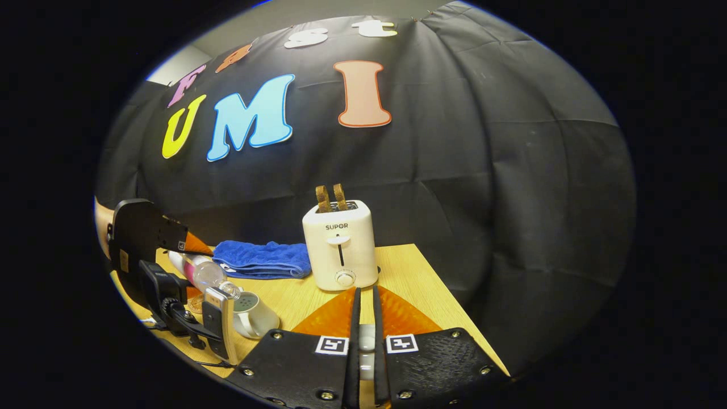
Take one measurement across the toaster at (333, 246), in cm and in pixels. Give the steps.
True span ≈ 11.8 cm
Opposite edges: (307, 250), (374, 241)
Span in the image = √((374 - 307)² + (250 - 241)²) = 68 px
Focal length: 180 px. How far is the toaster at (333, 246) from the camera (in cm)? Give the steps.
Distance = focal length × true span / span in the image = 180 × 11.8 / 68 = 31.2 cm
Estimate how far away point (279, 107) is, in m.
0.440
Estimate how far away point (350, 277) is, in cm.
29.5
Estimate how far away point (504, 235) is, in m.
0.352
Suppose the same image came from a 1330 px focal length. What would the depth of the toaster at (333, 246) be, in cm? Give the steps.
Distance = focal length × true span / span in the image = 1330 × 11.8 / 68 = 230.8 cm
